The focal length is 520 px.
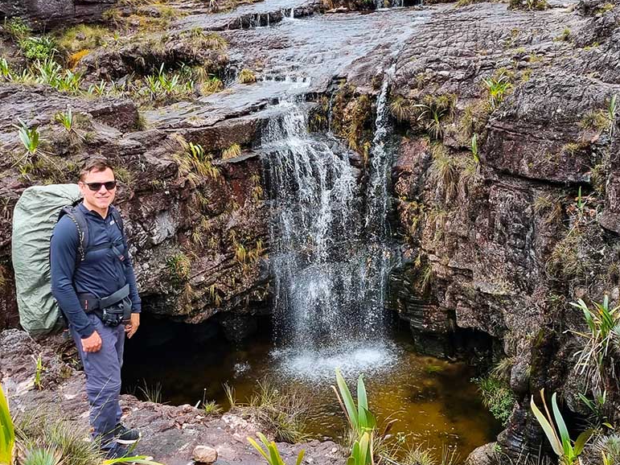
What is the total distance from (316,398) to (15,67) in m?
12.0

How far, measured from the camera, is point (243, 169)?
8.75m

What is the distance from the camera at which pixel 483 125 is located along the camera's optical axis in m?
7.69

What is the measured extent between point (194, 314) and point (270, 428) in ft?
11.4

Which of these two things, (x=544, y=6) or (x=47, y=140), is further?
(x=544, y=6)

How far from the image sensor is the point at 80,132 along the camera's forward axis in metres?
7.26

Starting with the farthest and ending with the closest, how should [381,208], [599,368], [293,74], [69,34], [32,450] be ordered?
[69,34], [293,74], [381,208], [599,368], [32,450]

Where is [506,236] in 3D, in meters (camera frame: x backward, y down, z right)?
(-7.38, 0.06, 2.75)

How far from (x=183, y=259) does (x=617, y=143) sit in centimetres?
601

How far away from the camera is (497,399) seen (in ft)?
24.9

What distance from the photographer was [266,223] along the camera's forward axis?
29.6 ft

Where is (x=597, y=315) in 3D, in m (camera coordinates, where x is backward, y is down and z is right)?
(-5.79, 0.91, 3.14)

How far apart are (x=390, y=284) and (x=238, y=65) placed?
659 centimetres

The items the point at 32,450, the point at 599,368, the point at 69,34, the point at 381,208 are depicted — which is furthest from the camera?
the point at 69,34

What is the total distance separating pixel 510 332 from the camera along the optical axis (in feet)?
24.0

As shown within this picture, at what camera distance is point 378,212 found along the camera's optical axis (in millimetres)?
8934

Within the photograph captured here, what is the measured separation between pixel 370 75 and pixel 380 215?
271 centimetres

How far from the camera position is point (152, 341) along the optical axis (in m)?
9.09

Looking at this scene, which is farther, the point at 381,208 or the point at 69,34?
the point at 69,34

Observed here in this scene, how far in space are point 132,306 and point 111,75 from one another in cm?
1086

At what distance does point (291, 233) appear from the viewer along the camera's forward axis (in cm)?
907

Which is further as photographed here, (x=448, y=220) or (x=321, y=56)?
(x=321, y=56)

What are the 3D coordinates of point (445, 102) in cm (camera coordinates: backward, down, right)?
(-843, -210, 218)
